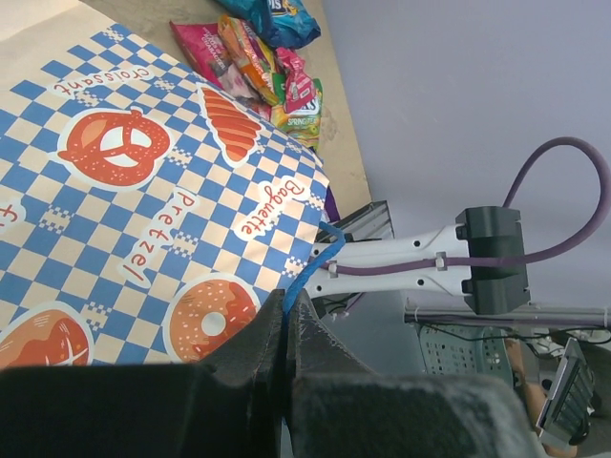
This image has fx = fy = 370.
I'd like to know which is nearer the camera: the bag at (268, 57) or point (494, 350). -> The bag at (268, 57)
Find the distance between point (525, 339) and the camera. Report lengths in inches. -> ~32.8 inches
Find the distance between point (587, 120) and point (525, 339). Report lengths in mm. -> ~477 millimetres
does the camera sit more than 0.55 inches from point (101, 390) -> Yes
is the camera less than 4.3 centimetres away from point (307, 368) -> Yes
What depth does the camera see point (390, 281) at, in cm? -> ~34.0 centimetres
